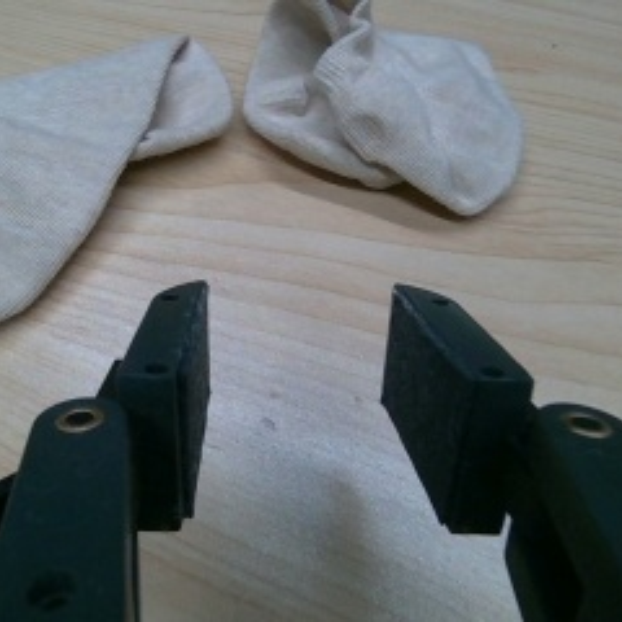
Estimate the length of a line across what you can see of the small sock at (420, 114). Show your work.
Actual size ≈ 9.9 cm
Endpoints: (260, 50), (519, 154)
Apparent size = √((519 − 260)² + (154 − 50)²) = 279 px
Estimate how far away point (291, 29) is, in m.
0.205
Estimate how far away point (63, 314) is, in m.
0.149
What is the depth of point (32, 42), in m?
0.230
